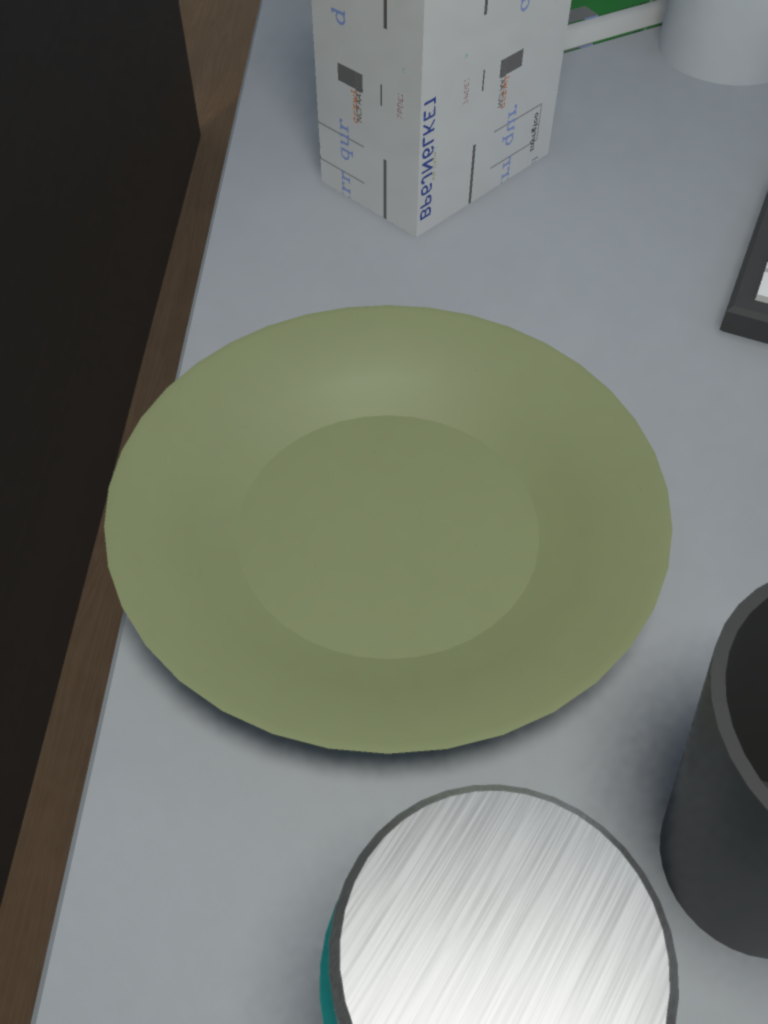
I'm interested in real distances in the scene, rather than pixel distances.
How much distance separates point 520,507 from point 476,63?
0.20 metres

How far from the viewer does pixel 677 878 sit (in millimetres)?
250

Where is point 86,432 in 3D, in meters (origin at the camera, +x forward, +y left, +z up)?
(1.283, 0.406, 0.109)

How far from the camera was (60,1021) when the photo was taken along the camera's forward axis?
24.0cm

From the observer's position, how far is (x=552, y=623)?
0.30 meters

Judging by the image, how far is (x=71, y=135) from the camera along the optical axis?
120.3 centimetres

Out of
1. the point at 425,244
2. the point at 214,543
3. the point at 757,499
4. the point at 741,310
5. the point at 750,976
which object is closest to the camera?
the point at 750,976

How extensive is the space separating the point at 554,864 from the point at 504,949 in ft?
0.06

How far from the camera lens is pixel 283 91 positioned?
51.9 cm

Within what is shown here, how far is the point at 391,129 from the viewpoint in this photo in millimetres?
408

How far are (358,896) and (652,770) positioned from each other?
0.480 ft

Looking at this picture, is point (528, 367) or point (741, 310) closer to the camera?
point (528, 367)

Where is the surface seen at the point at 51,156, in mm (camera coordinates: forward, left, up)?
(1136, 402, 430)

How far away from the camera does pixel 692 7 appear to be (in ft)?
1.67

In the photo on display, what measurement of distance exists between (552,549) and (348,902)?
18.2 cm

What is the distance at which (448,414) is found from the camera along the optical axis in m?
0.36

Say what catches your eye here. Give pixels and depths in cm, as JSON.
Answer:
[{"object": "plate", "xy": [388, 529], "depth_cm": 33.0}]

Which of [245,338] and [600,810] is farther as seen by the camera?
[245,338]
